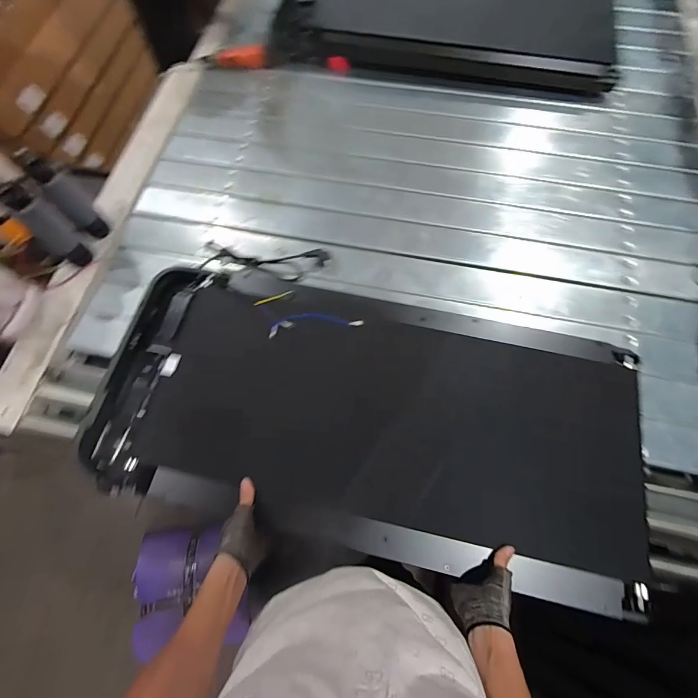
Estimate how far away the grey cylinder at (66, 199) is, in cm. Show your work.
Endpoints: (24, 149), (100, 239)
True size: about 27.5 cm
Size in the image = sqrt((100 - 24)^2 + (239 - 149)^2) = 118 px
Focal length: about 360 px
Distance from the camera = focal length * true size / size in the image = 360 * 27.5 / 118 = 83.9 cm
